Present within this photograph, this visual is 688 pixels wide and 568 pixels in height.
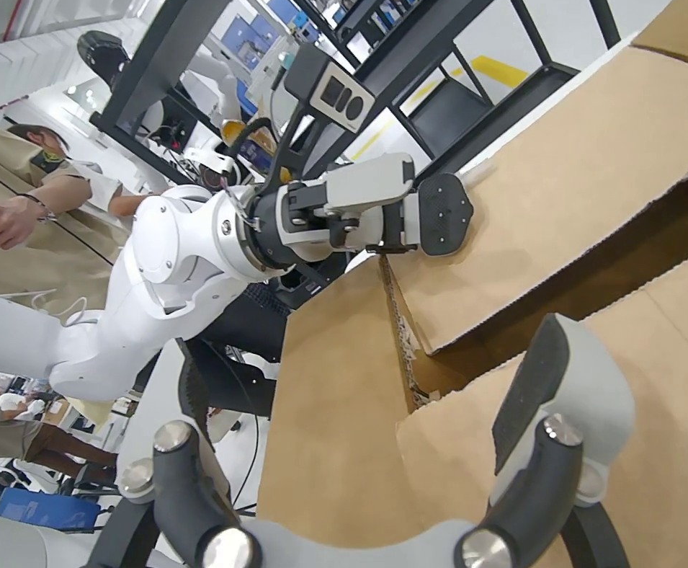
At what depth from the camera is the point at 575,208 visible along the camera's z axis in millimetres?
191

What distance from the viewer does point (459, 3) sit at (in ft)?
1.867

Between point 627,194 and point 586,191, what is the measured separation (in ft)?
0.079

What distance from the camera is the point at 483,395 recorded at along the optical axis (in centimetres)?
15.7

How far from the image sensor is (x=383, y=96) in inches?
23.97

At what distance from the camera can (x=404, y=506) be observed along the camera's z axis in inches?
6.31

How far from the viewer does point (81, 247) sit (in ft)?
2.479

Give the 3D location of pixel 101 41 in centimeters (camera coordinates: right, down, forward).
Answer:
(-89.8, -89.6, 132.4)

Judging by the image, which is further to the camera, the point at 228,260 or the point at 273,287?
the point at 273,287

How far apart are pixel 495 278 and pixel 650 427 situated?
0.125m

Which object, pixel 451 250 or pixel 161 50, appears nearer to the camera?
pixel 451 250

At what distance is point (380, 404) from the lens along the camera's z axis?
0.207 meters

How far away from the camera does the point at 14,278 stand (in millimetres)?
651

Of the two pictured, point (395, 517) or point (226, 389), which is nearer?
point (395, 517)

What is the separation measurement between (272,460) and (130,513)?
19.0cm

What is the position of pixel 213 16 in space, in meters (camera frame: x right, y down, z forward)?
(-0.266, -0.544, 0.723)

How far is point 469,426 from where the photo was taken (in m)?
0.156

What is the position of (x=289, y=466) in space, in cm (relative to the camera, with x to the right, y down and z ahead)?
(-3.6, 12.1, 23.1)

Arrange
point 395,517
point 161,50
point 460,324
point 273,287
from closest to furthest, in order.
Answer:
1. point 395,517
2. point 460,324
3. point 161,50
4. point 273,287

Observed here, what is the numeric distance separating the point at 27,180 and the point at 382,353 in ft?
2.782

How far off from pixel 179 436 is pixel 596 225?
211 mm

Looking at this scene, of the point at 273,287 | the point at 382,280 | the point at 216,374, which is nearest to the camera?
the point at 382,280

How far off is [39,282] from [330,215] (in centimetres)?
72.2
